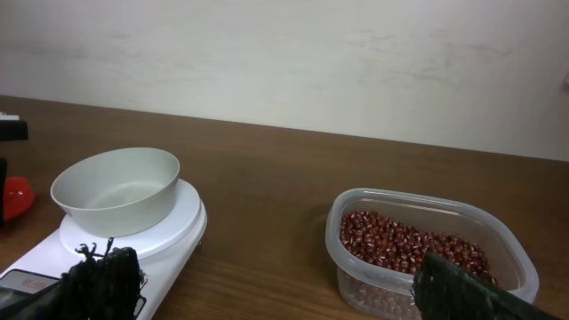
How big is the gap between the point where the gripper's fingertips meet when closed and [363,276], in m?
0.150

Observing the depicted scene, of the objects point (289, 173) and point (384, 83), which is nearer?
point (289, 173)

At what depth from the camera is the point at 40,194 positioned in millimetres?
408

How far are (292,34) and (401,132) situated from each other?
293 millimetres

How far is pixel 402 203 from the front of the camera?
300mm

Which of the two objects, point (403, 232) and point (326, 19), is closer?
point (403, 232)

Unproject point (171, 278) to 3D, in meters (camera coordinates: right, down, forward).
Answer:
(-0.104, 0.113, 0.270)

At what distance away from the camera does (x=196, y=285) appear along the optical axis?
28.5cm

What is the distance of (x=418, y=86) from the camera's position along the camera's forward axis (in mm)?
541

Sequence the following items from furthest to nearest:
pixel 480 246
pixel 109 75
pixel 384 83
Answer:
pixel 109 75, pixel 384 83, pixel 480 246

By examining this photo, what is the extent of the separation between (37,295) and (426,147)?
62.0 centimetres

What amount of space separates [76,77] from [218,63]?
396 millimetres

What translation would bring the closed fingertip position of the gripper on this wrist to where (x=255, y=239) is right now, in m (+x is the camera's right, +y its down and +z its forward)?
(-0.031, 0.061, 0.247)

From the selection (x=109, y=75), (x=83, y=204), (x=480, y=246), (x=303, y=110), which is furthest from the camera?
(x=109, y=75)

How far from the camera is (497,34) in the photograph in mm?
476

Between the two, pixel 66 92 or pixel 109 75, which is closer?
pixel 109 75

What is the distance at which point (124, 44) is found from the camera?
645mm

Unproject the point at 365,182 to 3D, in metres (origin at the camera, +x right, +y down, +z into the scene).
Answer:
(0.133, 0.038, 0.458)

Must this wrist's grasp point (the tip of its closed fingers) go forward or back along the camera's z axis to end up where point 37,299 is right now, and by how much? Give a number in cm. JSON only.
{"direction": "back", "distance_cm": 3.4}

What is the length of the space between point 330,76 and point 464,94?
24.9 centimetres

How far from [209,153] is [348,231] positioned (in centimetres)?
33.1

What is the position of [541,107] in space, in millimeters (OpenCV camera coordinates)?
(462, -92, 507)

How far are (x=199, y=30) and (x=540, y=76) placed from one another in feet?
2.069

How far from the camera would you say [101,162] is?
33.5cm

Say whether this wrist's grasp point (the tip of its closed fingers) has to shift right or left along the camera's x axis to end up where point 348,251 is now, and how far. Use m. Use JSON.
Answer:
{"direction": "right", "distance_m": 0.059}

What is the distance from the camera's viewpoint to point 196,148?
0.544 metres

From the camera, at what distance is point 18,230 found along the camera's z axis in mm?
344
